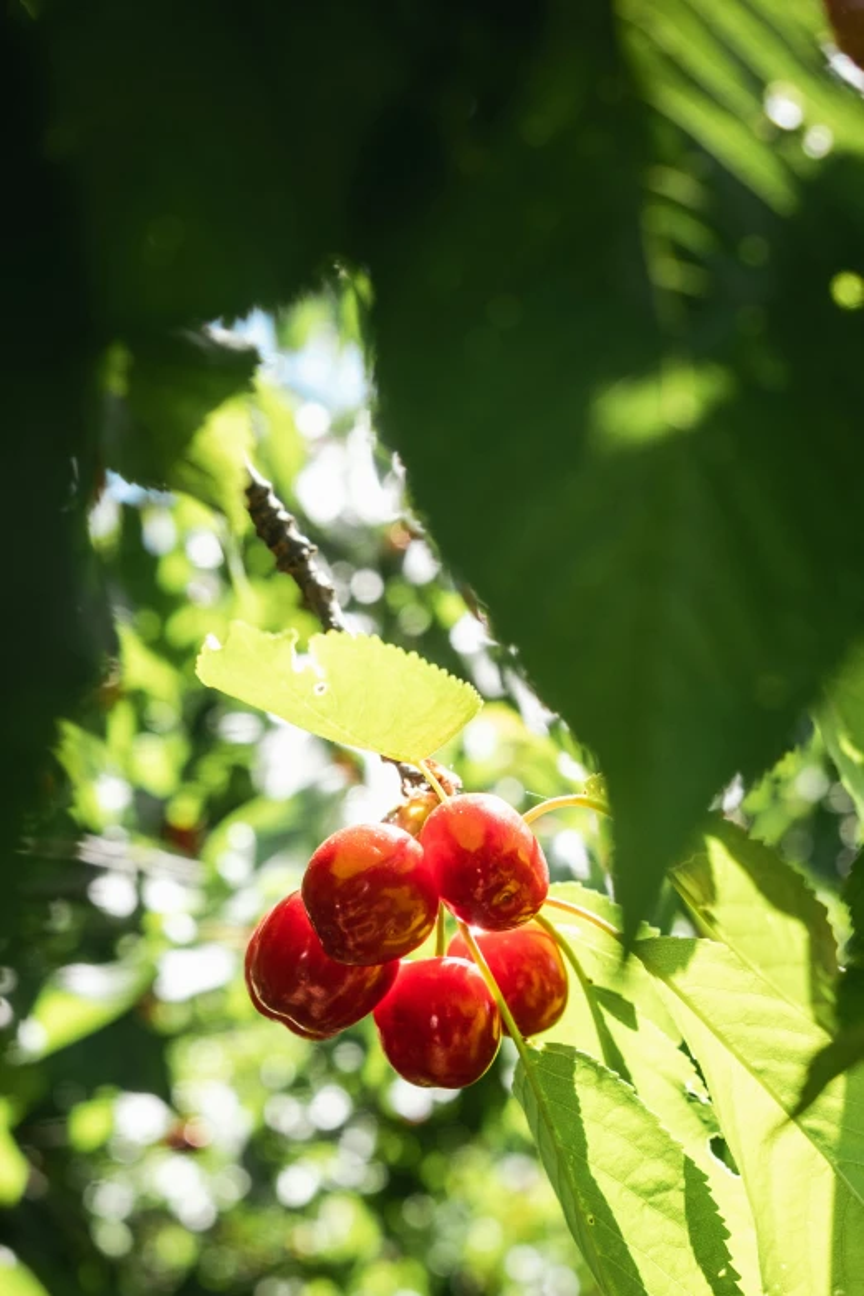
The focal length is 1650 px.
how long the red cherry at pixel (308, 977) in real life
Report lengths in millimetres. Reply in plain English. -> Maybe 22 millimetres.
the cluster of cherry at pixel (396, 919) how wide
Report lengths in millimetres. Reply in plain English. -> Just about 48 millimetres.
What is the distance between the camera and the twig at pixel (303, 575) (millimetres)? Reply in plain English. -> It's 301 millimetres away.
